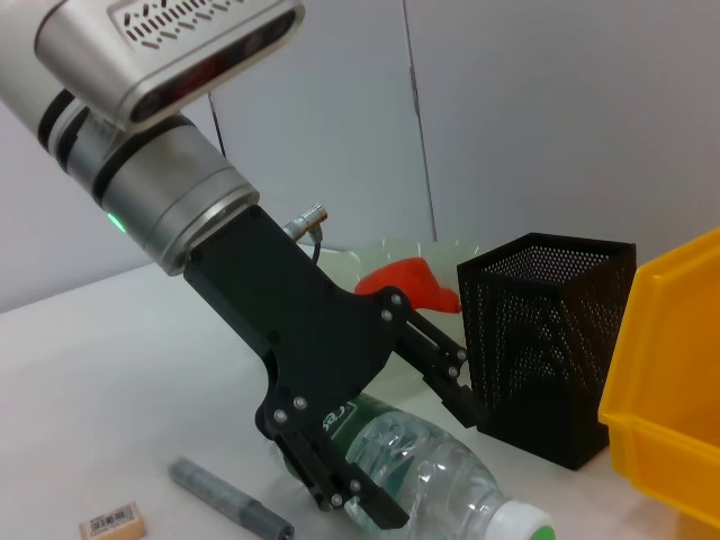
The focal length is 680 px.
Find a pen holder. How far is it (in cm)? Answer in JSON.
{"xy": [545, 339], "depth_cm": 35.7}
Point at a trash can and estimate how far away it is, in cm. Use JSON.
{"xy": [675, 371], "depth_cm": 32.4}
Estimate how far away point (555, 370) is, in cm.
36.0
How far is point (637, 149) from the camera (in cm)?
52.4
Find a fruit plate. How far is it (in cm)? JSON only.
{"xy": [450, 251], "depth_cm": 62.0}
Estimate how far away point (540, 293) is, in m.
0.350
